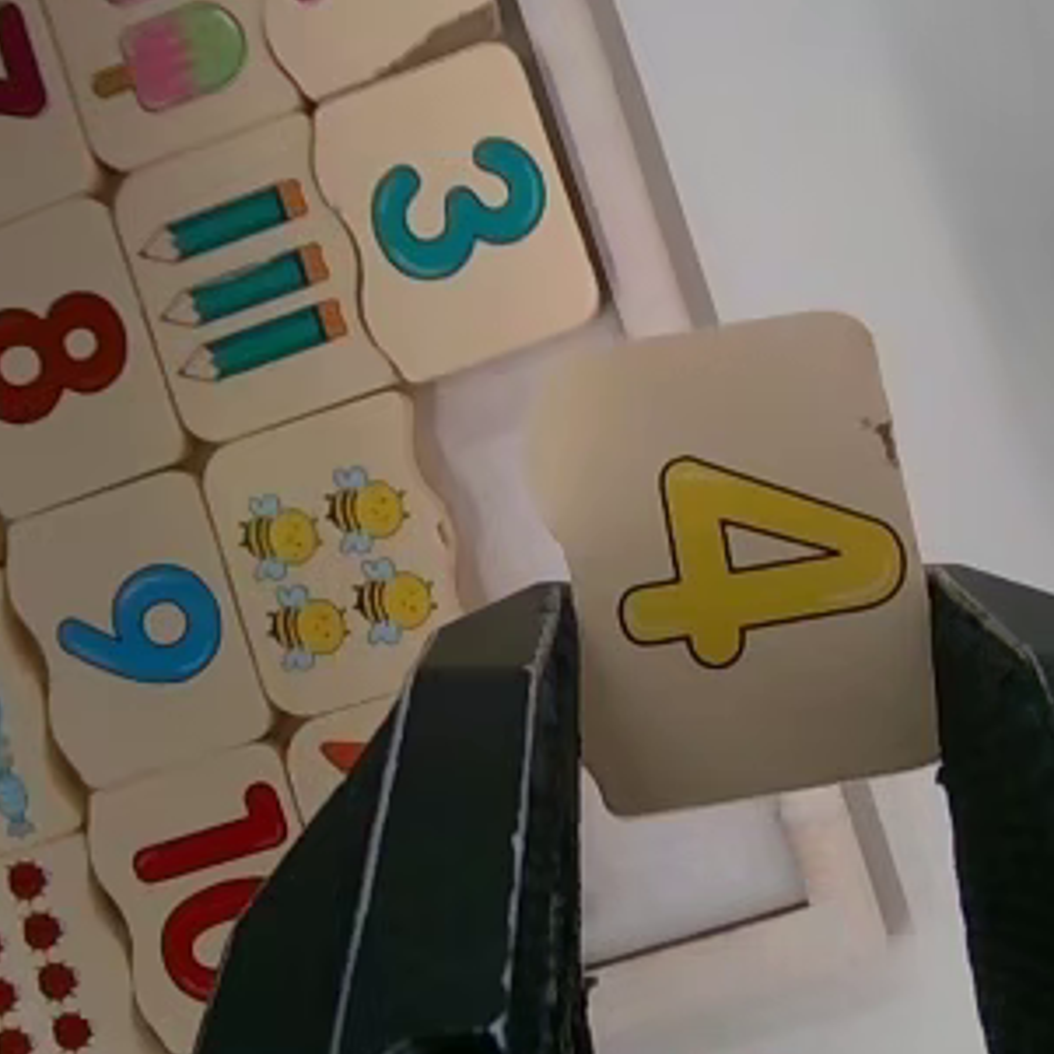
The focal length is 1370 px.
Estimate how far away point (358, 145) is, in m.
0.165
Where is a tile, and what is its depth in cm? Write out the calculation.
Position in the image: (439, 159)
Edge pixels: (403, 77), (500, 351)
Size in pixels = √((500 - 403)² + (351 - 77)²) = 291 px
Physical size ≈ 3.5 cm
Distance from the camera = focal length · physical size / size in pixels = 1370 · 3.5 / 291 = 16.5 cm
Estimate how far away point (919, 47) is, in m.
0.160
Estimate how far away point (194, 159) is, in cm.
16.8
